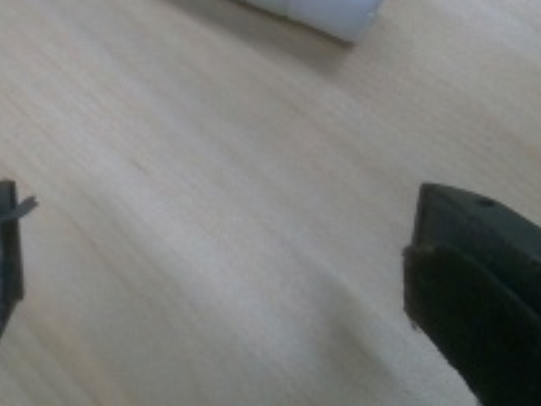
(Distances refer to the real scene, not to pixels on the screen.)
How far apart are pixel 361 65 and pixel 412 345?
7.3cm

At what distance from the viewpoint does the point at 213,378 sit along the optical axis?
120 mm

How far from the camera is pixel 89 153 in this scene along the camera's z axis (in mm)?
134

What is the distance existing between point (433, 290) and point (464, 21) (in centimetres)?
9.9

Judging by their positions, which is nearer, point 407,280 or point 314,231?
point 407,280

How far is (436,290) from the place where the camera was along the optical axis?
96mm

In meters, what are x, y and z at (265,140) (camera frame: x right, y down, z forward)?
(-0.002, -0.016, 0.143)

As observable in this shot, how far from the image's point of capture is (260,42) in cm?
15.4

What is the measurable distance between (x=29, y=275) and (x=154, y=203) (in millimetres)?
33

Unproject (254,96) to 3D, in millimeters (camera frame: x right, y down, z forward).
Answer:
(-4, -28, 147)

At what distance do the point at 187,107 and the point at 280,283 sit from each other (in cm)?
5.0

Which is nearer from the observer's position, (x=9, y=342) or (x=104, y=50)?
(x=9, y=342)

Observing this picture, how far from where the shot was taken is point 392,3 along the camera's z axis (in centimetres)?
16.6

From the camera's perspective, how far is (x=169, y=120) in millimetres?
141

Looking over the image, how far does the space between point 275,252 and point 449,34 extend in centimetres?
8.1

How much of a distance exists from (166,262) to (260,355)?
0.094 feet

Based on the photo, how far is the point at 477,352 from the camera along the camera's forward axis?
87 mm

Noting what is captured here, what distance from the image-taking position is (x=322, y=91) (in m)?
0.151

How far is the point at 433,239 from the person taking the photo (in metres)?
0.098

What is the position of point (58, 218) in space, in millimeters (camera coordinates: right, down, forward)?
(-50, 4, 126)

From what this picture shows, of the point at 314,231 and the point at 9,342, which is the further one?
the point at 314,231
